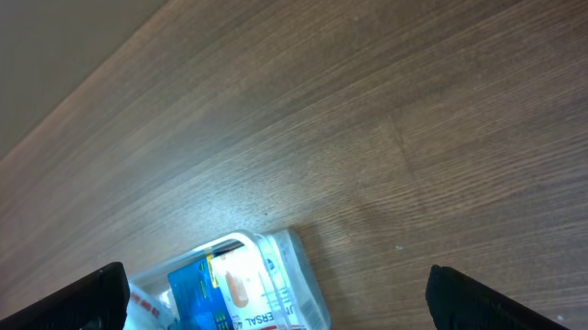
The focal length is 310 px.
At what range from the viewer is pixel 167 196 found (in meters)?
0.409

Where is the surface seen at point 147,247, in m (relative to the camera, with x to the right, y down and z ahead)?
(-0.202, 0.114, 0.423)

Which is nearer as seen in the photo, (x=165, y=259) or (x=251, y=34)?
(x=251, y=34)

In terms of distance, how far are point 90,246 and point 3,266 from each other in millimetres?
292

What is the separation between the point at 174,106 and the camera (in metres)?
0.408

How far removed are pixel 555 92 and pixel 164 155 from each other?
415mm

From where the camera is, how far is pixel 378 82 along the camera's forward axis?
11.68 inches

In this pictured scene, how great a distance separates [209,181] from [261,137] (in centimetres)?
9.0

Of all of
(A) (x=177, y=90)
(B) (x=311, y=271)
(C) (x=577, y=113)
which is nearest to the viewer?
(C) (x=577, y=113)

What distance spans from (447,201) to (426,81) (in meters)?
0.107

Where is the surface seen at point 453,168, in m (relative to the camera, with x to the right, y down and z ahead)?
(0.135, 0.003, 0.268)

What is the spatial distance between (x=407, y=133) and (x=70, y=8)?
0.434 meters

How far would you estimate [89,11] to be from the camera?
15.62 inches

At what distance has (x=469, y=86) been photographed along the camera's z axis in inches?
10.42

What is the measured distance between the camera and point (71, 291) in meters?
0.069

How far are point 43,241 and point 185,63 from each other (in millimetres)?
425

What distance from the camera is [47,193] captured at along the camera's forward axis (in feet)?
1.759

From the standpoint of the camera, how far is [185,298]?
34.2 centimetres

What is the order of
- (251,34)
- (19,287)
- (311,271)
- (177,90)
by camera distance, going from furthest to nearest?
(19,287) → (177,90) → (251,34) → (311,271)

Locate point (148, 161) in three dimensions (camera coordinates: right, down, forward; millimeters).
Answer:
(-202, -5, 427)

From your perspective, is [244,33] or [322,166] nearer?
[322,166]

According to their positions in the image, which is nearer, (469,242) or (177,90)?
(469,242)

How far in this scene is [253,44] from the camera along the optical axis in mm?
358
